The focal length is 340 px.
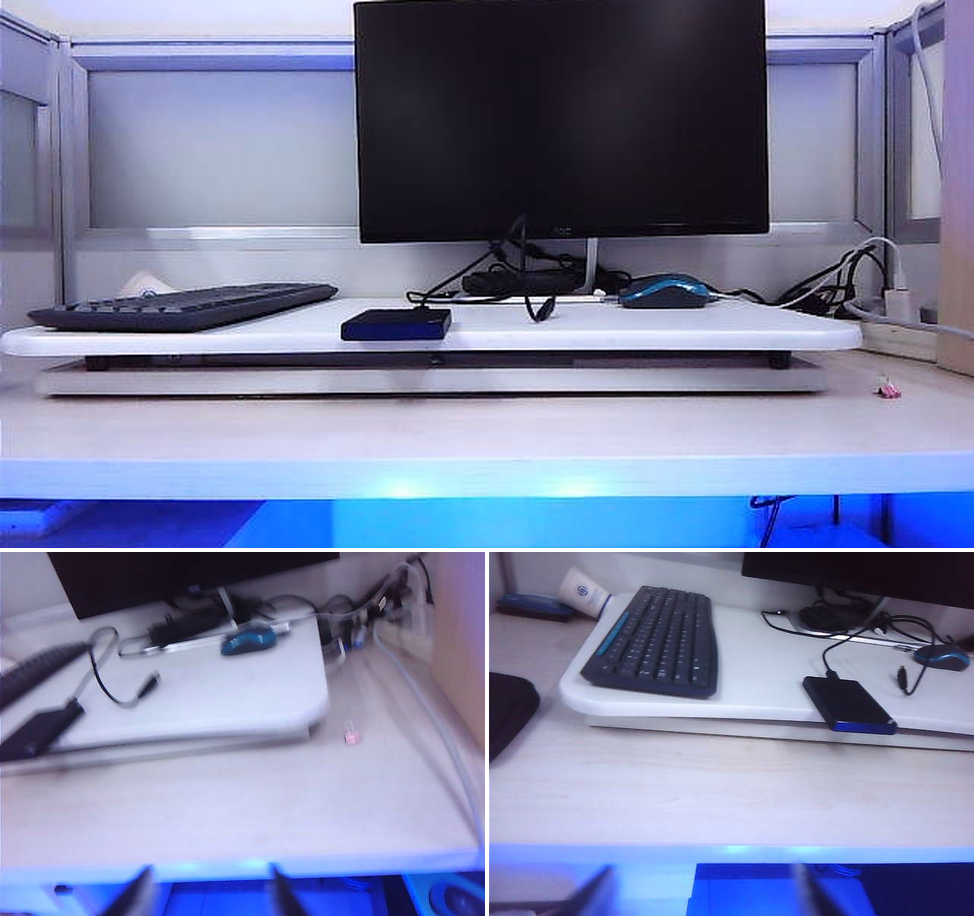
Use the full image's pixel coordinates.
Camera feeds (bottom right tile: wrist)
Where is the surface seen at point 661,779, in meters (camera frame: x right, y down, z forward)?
(-0.081, 0.047, 0.362)

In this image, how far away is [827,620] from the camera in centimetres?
74.1

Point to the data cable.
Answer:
(828,654)

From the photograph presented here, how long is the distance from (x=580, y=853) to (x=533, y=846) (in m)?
0.04

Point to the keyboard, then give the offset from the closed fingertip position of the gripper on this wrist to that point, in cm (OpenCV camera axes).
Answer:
(656, 643), offset (-10.5, -16.7, 39.1)

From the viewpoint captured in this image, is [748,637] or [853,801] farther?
[748,637]

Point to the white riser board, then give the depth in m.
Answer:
(754, 674), 0.496 m

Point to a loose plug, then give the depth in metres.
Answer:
(902, 677), 0.561 metres

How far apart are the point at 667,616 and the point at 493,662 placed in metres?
0.27

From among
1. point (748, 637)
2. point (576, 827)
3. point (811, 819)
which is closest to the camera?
point (576, 827)

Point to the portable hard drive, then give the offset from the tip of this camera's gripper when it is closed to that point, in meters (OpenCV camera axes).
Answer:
(849, 703), offset (0.148, -0.077, 0.336)

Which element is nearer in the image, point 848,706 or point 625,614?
point 848,706

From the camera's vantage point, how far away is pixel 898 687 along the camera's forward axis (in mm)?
545

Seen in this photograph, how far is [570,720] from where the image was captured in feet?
1.37

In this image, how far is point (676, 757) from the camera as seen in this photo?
1.294 ft

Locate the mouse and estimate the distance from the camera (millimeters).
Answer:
(941, 655), 651 millimeters

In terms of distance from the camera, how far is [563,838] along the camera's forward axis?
0.29 meters

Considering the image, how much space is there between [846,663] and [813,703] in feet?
0.65

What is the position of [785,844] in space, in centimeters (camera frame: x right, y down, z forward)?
(4.4, 10.2, 31.8)

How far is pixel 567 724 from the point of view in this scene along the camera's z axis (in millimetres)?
412

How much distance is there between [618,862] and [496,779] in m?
0.15

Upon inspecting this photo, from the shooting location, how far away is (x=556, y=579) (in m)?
0.77

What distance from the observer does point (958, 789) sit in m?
0.43
